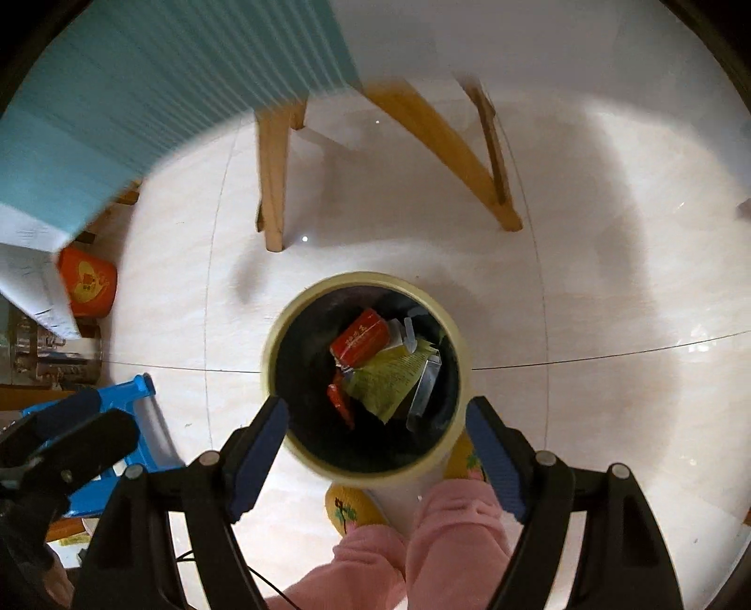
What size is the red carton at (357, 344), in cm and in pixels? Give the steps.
Physical size ≈ 9.4 cm
Opposite edges: (339, 363), (383, 319)
Size in the image = √((383 - 339)² + (363 - 319)²) = 62 px
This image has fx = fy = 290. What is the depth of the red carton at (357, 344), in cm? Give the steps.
Depth = focal length · physical size / size in the image = 290 · 9.4 / 62 = 44.0 cm
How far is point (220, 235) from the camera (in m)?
0.669
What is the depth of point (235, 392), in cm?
61.6
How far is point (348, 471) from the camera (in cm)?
30.6
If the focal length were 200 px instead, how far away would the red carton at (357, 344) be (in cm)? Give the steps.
Depth = focal length · physical size / size in the image = 200 · 9.4 / 62 = 30.3 cm
